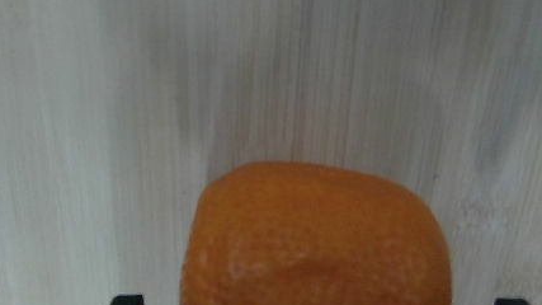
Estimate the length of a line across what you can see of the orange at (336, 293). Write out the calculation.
Actual span ≈ 6.4 cm
Endpoints: (180, 293), (449, 293)
Span in the image = 449 − 180 = 269 px
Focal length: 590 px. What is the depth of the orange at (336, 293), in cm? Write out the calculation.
Depth = focal length × actual span / span in the image = 590 × 6.4 / 269 = 14.0 cm
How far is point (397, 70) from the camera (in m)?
0.172
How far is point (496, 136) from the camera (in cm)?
18.3
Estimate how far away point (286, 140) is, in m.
0.179
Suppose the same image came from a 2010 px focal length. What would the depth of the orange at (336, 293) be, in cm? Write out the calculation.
Depth = focal length × actual span / span in the image = 2010 × 6.4 / 269 = 47.8 cm
